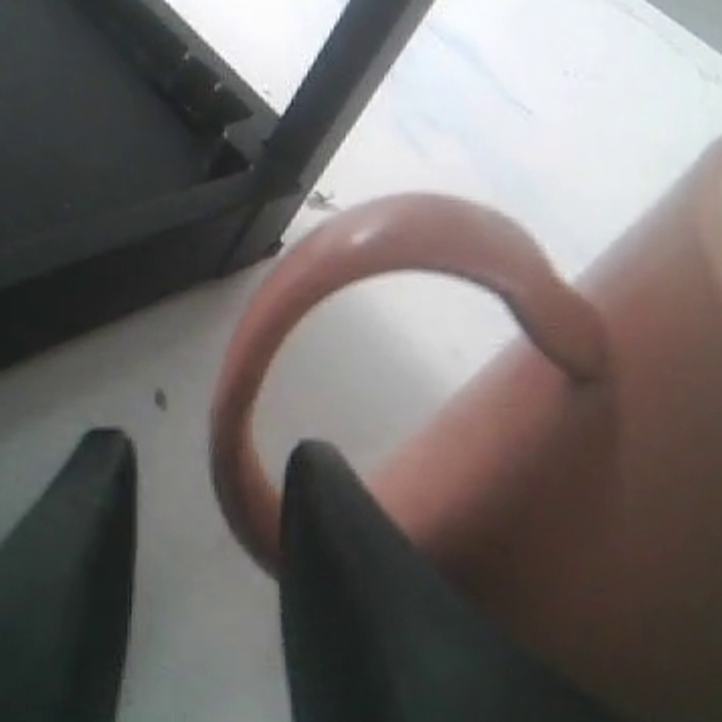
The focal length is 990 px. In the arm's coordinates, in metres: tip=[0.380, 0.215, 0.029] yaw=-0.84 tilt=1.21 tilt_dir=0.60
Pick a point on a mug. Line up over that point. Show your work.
Mug: pixel (666, 415)
Going straight down, the gripper lands at: (138, 630)
Gap right in the image ≈ 0.042 m
Gap up in the image ≈ 0.003 m
Image right, in the arm's axes = (cos(yaw), sin(yaw)) = (cos(-0.84), sin(-0.84)) = (0.667, -0.745)
Image up, in the arm's axes = (-sin(yaw), cos(yaw)) = (0.745, 0.667)
Move = gap right × image right + gap up × image up = 0.042 × (0.667, -0.745) + 0.003 × (0.745, 0.667) = (0.030, -0.029) m
Target = tip + move = (0.380, 0.215) + (0.030, -0.029) = (0.410, 0.186) m
Distance to move = √(0.030² + (-0.029)²) = 0.042 m
Lined up before moving (within 0.02 m)? 0.042 ≥ 0.02, so no
